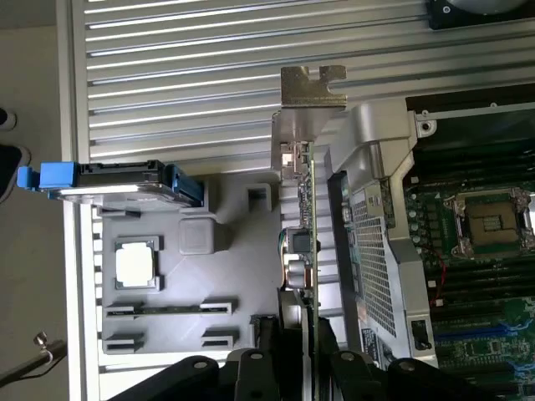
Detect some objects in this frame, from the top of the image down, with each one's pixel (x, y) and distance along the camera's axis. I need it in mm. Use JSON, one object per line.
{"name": "green motherboard", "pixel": [468, 216], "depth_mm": 375}
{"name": "gray plastic tray", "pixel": [248, 274], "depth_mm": 393}
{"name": "black device", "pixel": [50, 354], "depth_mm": 571}

